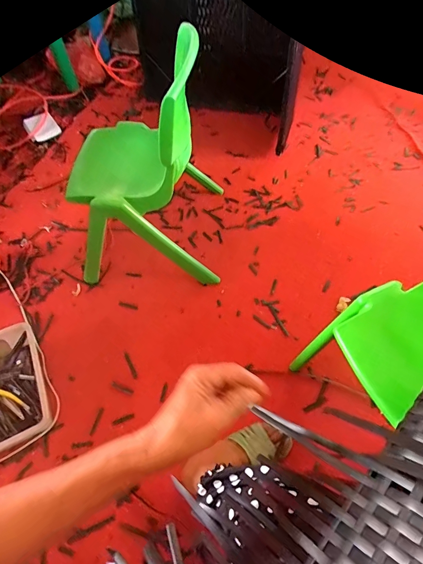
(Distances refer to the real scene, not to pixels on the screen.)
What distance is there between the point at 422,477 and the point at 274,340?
0.61 meters

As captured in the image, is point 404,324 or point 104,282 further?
point 104,282

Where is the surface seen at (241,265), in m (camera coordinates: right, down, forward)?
(0.088, -0.047, 1.016)

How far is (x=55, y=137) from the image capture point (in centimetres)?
137.1

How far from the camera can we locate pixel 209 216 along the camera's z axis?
113.4 cm

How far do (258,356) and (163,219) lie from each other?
21.00 inches

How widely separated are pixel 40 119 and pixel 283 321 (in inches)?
47.46

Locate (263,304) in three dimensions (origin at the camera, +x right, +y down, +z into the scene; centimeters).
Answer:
(14.0, 6.1, 93.9)

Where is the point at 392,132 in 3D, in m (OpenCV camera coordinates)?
(0.712, -0.589, 1.383)

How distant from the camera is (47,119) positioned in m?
1.38

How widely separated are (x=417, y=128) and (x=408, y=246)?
26.12 inches

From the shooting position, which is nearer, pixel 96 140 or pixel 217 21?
pixel 96 140

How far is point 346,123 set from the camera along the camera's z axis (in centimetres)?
143.1

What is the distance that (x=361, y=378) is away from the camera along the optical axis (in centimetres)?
57.1

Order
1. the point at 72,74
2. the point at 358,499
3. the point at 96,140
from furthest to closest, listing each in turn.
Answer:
the point at 72,74 → the point at 96,140 → the point at 358,499

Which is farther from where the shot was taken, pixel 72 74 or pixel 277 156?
pixel 72 74

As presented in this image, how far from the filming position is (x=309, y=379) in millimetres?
827

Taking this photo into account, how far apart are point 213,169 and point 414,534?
1146 mm

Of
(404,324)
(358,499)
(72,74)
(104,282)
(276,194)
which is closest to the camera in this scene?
(358,499)

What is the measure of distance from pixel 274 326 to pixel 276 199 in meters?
0.48

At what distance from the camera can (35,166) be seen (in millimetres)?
1207

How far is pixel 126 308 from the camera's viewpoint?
1.00 metres

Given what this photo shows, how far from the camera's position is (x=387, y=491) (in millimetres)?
291
